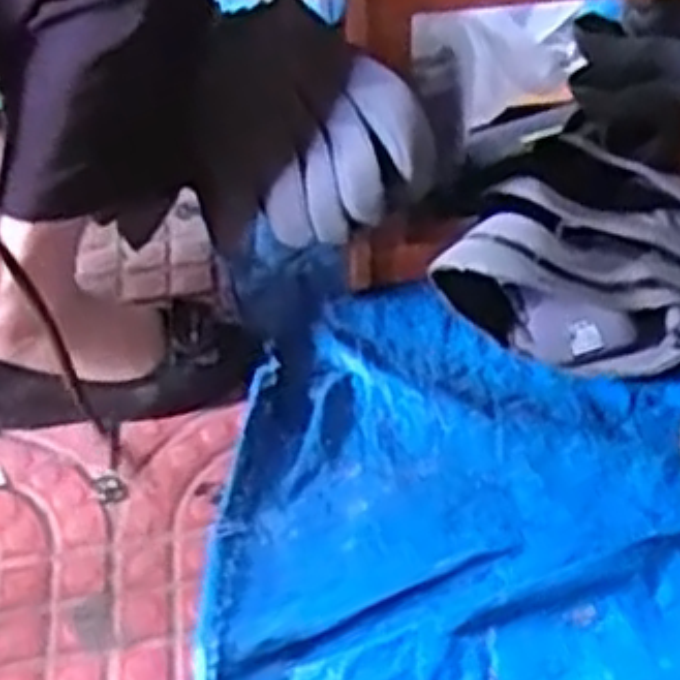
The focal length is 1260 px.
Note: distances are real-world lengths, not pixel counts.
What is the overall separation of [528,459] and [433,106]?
0.294 meters

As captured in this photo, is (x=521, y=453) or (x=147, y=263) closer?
(x=521, y=453)

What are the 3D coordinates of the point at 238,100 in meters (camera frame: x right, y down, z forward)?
(-0.070, -0.165, 0.858)

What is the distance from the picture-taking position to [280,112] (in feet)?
2.894

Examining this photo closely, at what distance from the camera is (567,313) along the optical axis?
94.4cm

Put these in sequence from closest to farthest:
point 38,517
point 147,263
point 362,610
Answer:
point 362,610, point 38,517, point 147,263

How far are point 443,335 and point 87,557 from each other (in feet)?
1.069

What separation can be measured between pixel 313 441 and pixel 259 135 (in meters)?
0.232

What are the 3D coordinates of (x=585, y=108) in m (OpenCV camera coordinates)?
(0.215, -0.201, 1.072)

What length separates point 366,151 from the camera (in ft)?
2.990

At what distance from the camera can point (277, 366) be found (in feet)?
3.261

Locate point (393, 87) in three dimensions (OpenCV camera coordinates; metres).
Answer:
(0.039, -0.182, 0.895)

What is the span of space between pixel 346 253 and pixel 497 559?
30.1 cm

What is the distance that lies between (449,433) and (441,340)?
3.75 inches

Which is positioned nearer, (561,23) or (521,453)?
(521,453)

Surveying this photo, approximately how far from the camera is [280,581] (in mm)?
874

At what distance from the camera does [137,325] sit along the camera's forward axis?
1.009 metres

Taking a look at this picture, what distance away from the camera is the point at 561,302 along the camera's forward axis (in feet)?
3.070

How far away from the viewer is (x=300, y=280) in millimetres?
1071

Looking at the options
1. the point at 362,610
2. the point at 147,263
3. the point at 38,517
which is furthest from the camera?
the point at 147,263

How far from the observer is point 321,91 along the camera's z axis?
880 mm

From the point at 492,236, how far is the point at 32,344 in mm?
344

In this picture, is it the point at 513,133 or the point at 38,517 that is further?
the point at 513,133
